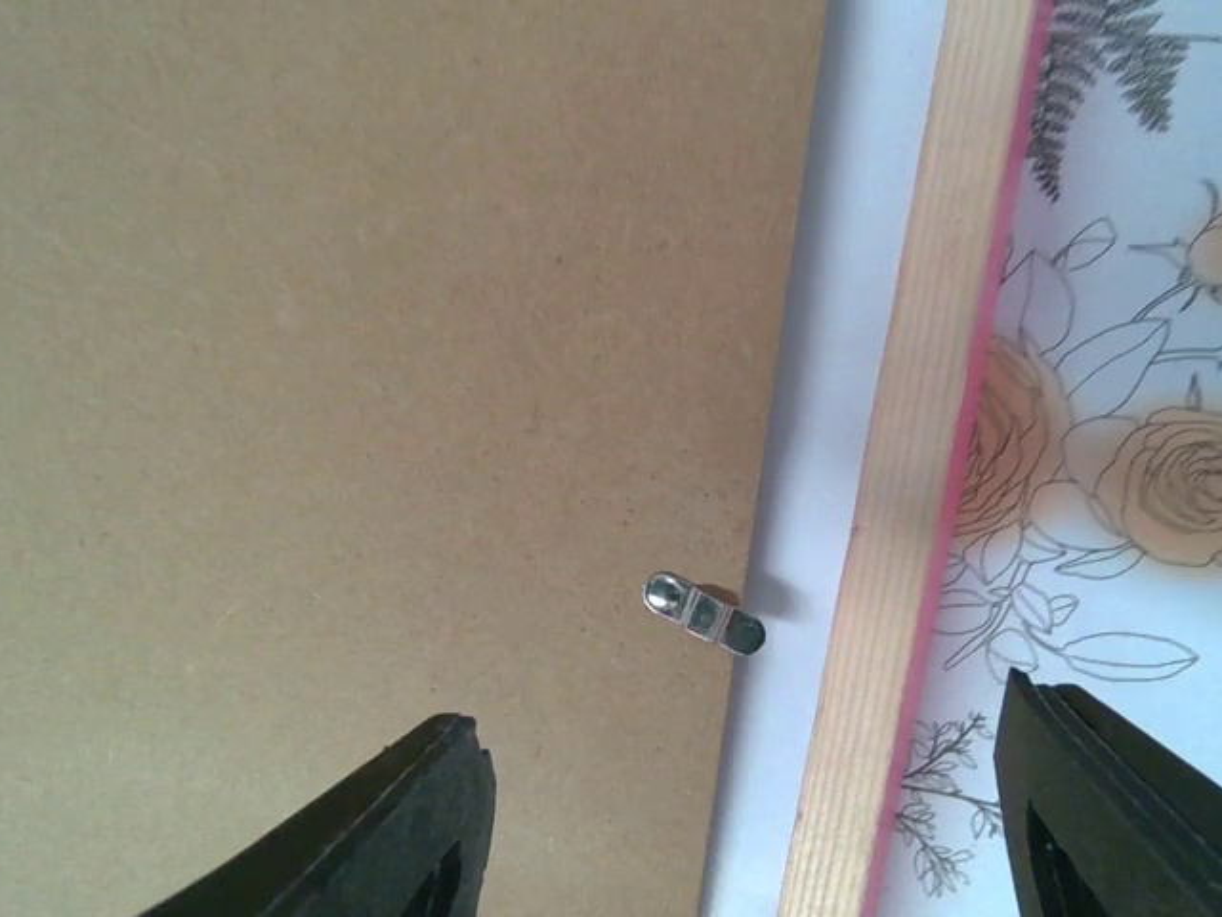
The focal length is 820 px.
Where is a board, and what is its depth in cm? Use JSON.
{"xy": [972, 142], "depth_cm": 13.1}
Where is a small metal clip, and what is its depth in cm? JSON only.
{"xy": [697, 612], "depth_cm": 15.4}
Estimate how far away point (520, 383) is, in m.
0.189
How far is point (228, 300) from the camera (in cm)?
21.6
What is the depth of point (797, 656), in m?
0.163
